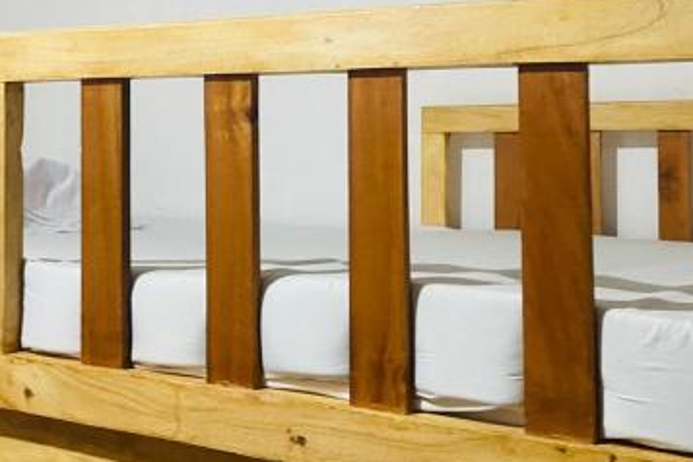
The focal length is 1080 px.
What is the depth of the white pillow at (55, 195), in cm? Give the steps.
Edges: (52, 159), (53, 230)
True size ≈ 11.8 cm
Size in pixels = √((53 - 52)² + (230 - 159)²) = 71 px
Distance = focal length × true size / size in pixels = 1080 × 11.8 / 71 = 179.5 cm
